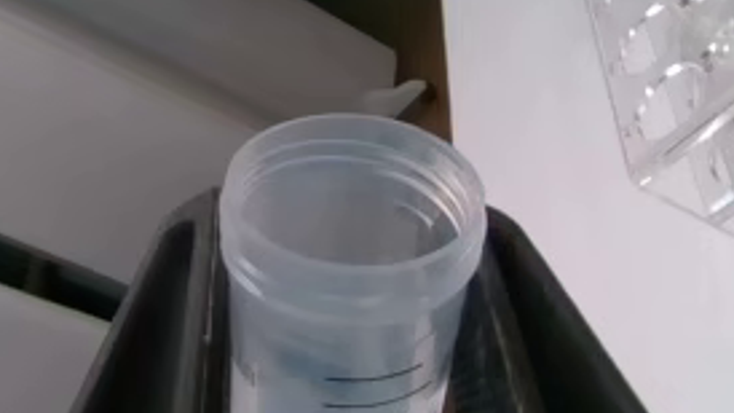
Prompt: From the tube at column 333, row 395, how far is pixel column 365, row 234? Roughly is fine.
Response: 24mm

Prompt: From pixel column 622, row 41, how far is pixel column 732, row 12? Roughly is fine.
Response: 50mm

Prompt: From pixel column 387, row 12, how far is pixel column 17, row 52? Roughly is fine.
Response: 1568mm

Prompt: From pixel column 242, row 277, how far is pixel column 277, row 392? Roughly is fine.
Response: 17mm

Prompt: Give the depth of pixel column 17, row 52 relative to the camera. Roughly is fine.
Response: 1498mm

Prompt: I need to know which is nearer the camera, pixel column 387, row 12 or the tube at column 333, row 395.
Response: the tube at column 333, row 395

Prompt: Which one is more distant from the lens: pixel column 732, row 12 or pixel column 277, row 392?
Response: pixel column 732, row 12

